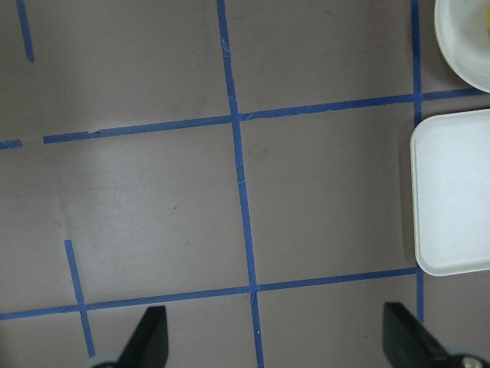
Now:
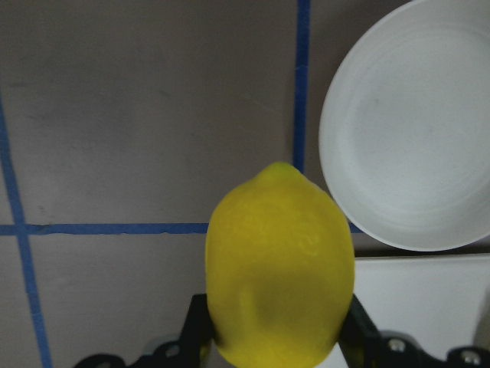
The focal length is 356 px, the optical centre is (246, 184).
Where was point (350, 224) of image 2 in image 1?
[455, 90]
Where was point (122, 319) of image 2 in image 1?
[300, 181]
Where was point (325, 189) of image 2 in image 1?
[436, 67]
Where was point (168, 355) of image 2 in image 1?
on the gripper
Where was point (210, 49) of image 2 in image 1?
out of view
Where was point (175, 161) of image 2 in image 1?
[335, 57]
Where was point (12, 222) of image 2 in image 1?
[230, 113]
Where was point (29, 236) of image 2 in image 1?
[240, 122]
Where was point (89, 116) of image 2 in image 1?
[281, 33]
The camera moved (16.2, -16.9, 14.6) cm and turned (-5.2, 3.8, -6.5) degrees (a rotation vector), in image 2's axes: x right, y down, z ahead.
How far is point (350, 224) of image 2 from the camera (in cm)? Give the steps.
In image 1: (455, 90)
Lens distortion: small
Without the rotation = (455, 90) rotated by (5.2, -3.8, 6.5) degrees = (440, 82)
Shift in y = 82 − 224 = -142 px
Pixels from centre = 82 − 184 = -102 px
Depth = (focal length × move down − pixels from centre × move ahead) / shift = (356 × (-16.9) − (-102) × 14.6) / (-142) = (-6016.4 − (-1489.2)) / (-142) = -4527.2 / (-142) = 31.9 cm
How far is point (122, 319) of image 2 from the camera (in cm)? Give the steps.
In image 1: (300, 181)
Lens distortion: small
Without the rotation = (300, 181) rotated by (5.2, -3.8, 6.5) degrees = (278, 154)
Shift in y = 154 − 319 = -165 px
Pixels from centre = 154 − 184 = -30 px
Depth = (focal length × move down − pixels from centre × move ahead) / shift = (356 × (-16.9) − (-30) × 14.6) / (-165) = (-6016.4 − (-438)) / (-165) = -5578.4 / (-165) = 33.8 cm
